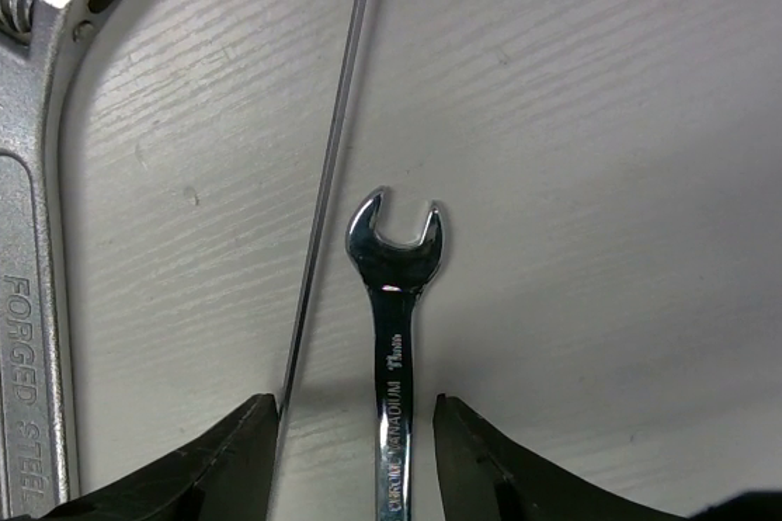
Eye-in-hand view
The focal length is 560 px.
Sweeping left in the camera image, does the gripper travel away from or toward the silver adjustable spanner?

Toward.

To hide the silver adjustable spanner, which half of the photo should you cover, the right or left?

Left.

